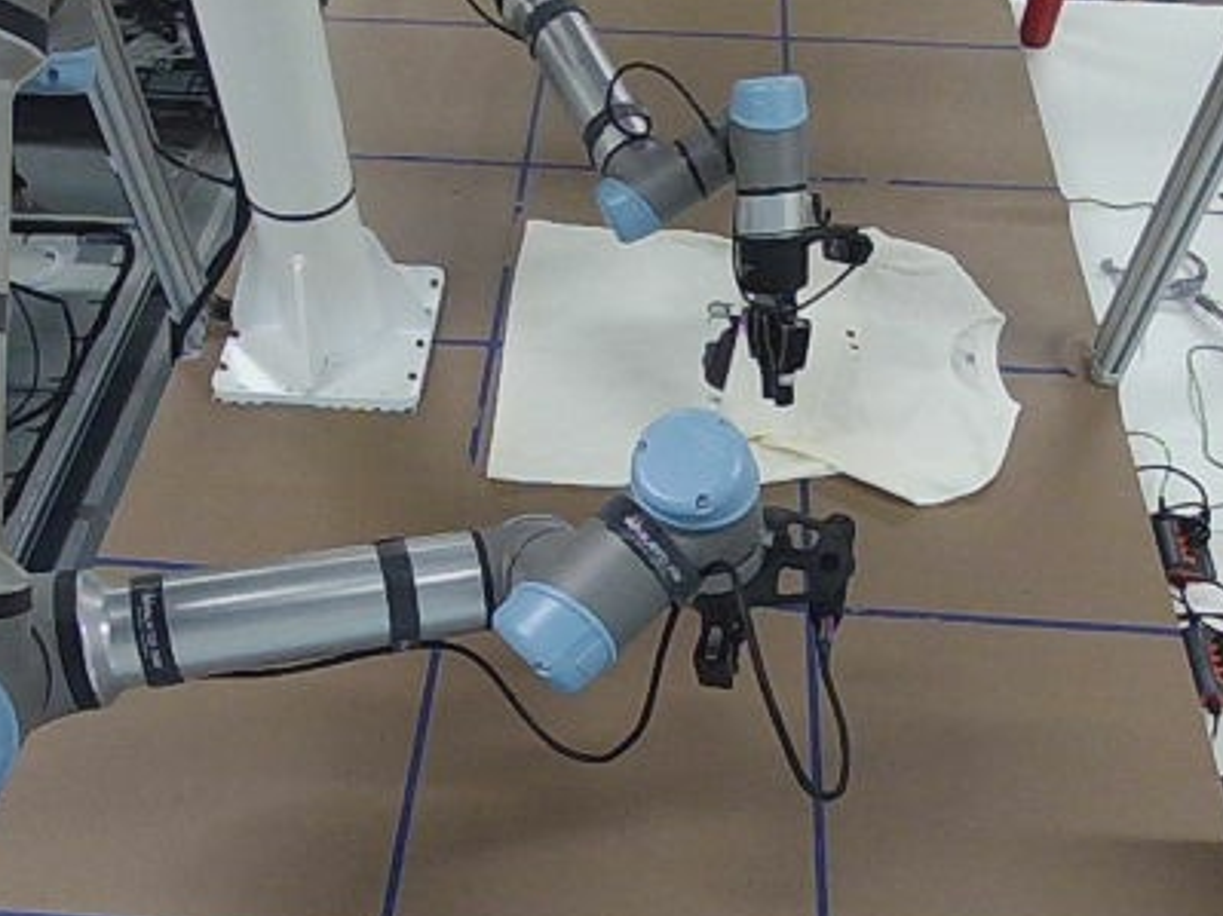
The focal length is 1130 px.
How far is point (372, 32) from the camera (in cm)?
194.8
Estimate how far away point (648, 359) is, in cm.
146.5
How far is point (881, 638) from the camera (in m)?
1.22
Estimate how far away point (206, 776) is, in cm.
112.1
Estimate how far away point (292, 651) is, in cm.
77.6
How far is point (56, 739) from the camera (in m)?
1.14
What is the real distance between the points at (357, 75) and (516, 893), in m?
1.44
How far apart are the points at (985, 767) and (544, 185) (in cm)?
108.6
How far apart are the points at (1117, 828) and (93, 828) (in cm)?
98.6
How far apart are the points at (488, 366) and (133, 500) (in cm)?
46.4
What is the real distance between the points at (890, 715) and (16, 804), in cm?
87.2
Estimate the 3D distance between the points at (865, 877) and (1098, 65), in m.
1.76
